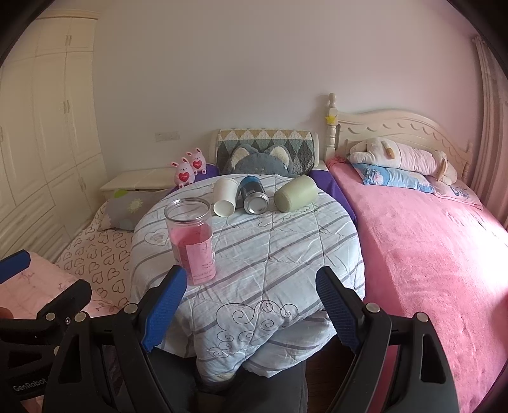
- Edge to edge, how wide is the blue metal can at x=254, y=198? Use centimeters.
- Roughly 5.7 cm.
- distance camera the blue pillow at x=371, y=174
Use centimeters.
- It's 100.9 cm away.
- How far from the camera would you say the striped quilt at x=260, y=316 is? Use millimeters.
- It's 267 mm away.
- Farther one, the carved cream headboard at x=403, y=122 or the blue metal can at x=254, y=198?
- I'd go with the carved cream headboard.
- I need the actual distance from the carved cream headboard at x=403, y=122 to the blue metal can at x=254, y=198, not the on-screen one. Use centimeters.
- It comes to 149.5 cm.
